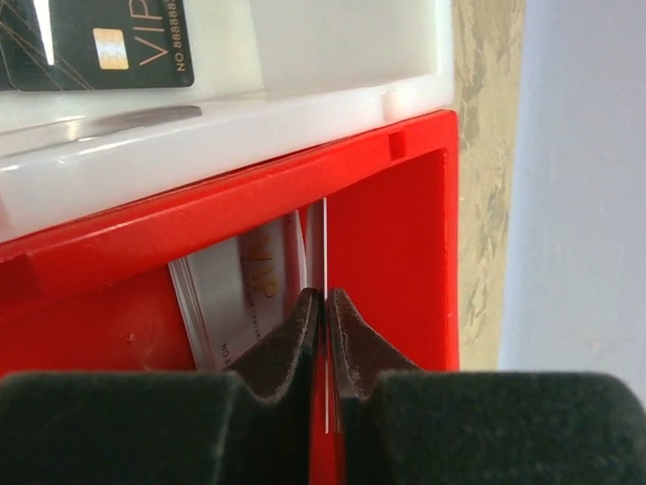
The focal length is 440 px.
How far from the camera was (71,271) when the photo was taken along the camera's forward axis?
0.061 m

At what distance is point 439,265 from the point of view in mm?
150

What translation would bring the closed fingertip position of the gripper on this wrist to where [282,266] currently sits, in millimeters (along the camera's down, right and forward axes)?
(-8, -16, 28)

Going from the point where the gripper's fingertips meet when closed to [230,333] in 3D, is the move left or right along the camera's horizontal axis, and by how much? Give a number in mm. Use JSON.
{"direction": "left", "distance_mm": 36}

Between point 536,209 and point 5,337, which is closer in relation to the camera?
point 5,337

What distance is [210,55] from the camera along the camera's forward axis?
0.506 feet

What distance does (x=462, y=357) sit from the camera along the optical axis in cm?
37.1

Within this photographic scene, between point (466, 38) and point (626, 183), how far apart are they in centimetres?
19.5

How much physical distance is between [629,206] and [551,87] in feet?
0.404

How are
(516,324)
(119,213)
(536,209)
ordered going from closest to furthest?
(119,213), (536,209), (516,324)

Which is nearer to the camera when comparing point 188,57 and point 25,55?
point 25,55

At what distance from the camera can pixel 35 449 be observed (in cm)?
3.0

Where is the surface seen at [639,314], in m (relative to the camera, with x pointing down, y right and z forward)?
(0.063, 0.277, 0.376)

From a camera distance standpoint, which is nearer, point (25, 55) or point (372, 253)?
point (25, 55)

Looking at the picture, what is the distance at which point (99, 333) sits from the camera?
141 mm

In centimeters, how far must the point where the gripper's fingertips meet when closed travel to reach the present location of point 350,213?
3.5

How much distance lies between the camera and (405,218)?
152 millimetres

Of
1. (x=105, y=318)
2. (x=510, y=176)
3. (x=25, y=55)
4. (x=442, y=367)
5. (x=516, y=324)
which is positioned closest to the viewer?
(x=25, y=55)

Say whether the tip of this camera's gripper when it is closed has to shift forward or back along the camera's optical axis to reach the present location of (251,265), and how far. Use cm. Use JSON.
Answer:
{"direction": "forward", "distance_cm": 2.2}

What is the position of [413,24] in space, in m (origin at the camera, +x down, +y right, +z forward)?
(-0.062, 0.026, 0.125)

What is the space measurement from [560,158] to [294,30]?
1.090ft

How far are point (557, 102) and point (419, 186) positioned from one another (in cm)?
32.0

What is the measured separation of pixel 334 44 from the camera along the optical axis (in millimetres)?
142

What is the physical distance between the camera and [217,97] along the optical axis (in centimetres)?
15.8

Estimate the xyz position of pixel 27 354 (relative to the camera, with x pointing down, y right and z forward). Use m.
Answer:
(0.032, -0.086, 0.126)

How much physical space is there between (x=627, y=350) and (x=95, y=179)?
46.2 centimetres

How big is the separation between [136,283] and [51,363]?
0.034 m
